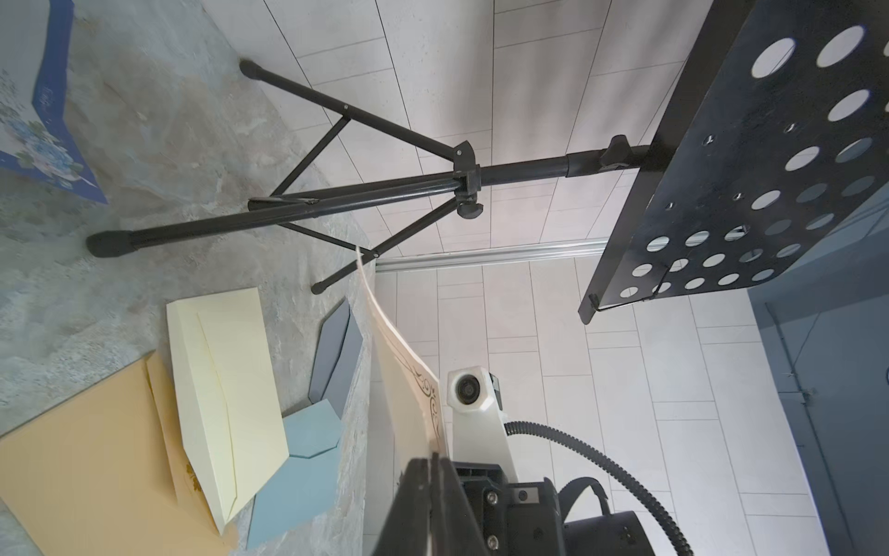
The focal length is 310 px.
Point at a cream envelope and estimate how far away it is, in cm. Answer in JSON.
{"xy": [226, 394], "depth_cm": 33.9}
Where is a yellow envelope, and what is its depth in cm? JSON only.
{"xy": [90, 493], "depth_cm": 21.8}
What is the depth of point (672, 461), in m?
0.681
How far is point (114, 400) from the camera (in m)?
0.235
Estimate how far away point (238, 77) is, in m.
0.384
